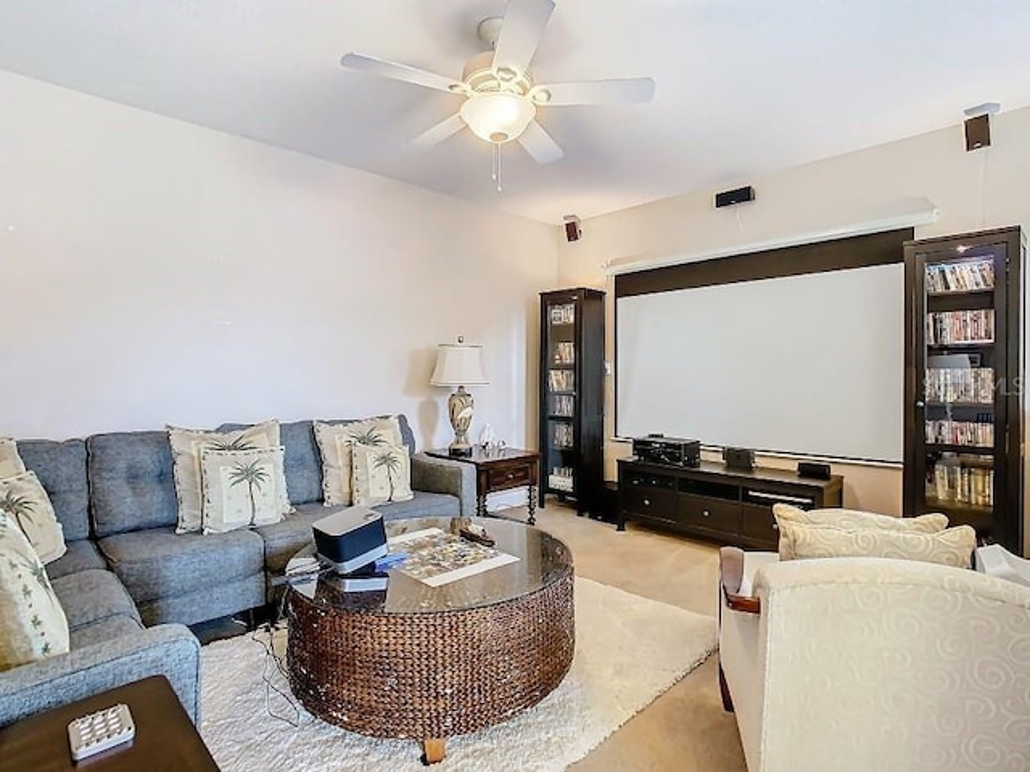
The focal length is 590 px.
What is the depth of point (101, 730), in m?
0.98
